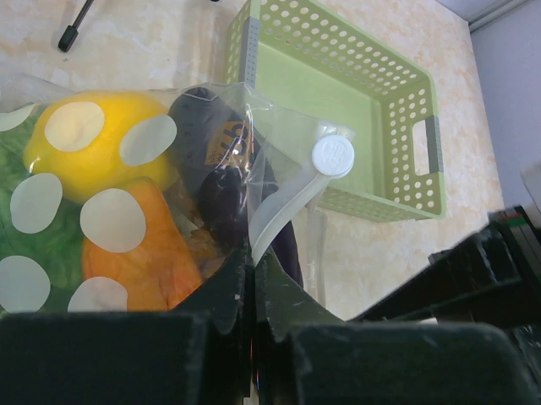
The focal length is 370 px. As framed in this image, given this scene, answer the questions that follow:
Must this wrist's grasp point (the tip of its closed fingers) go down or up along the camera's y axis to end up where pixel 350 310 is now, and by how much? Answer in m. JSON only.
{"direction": "down", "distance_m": 0.111}

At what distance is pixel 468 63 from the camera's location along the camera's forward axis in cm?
80.5

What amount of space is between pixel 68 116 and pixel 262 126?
9.7 centimetres

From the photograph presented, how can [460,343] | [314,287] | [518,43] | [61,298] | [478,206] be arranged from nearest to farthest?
[460,343]
[61,298]
[314,287]
[478,206]
[518,43]

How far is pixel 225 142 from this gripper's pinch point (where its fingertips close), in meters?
0.05

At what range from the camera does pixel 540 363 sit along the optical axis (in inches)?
4.89

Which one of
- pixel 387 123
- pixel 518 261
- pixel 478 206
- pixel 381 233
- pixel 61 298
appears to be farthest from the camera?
pixel 478 206

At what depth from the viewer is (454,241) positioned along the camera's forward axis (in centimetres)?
61.7

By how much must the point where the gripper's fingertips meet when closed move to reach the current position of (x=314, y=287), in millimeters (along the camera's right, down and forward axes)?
(56, 77, 270)

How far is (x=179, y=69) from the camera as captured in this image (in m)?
0.38

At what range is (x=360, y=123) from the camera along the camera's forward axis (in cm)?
53.3

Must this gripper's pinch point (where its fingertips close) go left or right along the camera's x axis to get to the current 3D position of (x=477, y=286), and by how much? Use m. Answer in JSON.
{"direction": "right", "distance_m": 0.087}

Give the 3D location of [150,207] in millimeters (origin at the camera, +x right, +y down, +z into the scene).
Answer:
(-53, 2, 159)

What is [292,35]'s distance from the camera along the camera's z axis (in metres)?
0.43

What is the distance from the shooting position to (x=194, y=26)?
400 mm

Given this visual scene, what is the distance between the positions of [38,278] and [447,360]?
0.592ft

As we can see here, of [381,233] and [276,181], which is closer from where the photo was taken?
[276,181]

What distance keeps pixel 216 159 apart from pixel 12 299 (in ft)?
0.39

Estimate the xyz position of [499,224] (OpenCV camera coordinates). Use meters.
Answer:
(0.089, 0.008, 0.146)

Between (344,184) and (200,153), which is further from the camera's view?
(344,184)

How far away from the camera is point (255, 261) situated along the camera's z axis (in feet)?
0.38

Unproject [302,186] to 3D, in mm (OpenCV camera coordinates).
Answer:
(12, -6, 136)

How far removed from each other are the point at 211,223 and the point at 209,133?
41 mm

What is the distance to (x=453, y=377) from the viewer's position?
3.1cm

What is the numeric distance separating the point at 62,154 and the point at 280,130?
0.340ft

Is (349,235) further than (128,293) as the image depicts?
Yes

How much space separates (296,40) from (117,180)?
34.9 centimetres
